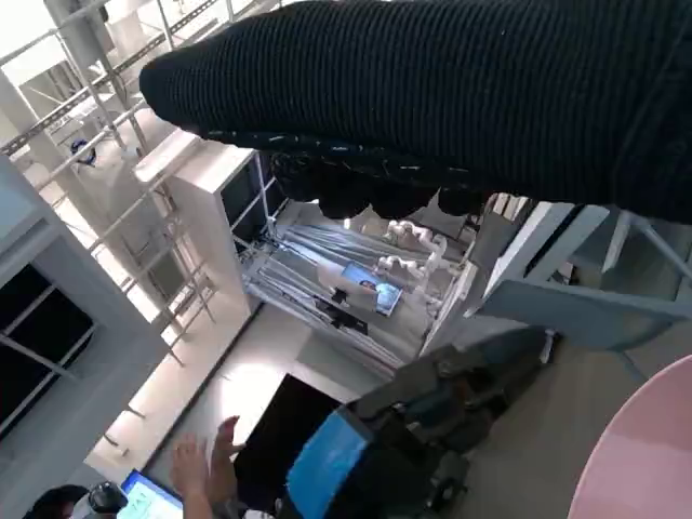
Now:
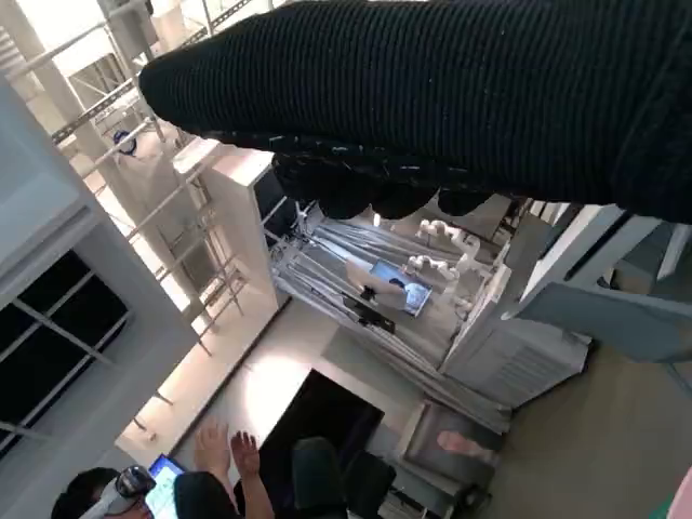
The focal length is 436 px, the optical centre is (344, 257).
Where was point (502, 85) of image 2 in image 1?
on the gripper
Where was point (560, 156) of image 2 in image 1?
on the gripper
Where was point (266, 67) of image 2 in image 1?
on the gripper
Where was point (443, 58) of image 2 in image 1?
on the gripper
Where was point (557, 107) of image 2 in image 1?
on the gripper
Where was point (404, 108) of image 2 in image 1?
on the gripper
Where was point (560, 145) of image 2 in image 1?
on the gripper
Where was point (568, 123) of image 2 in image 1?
on the gripper
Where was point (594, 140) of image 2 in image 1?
on the gripper
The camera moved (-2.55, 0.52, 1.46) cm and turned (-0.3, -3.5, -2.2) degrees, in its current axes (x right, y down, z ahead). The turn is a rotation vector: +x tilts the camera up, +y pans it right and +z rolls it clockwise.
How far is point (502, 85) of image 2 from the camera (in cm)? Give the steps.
In image 1: it moves with the camera, so can't triangulate
Depth by eye ≈ 5.8 cm
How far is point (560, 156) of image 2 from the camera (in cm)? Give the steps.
In image 1: it moves with the camera, so can't triangulate
Depth by eye ≈ 5.8 cm
